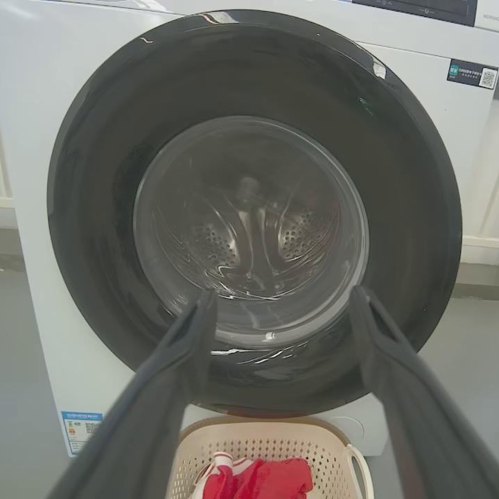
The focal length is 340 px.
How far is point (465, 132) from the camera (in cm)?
43.5
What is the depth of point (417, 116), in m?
0.337
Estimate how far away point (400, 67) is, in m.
0.401
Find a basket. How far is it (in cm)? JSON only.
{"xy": [269, 441], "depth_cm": 57.8}
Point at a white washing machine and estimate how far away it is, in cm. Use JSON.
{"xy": [242, 136], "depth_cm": 41.4}
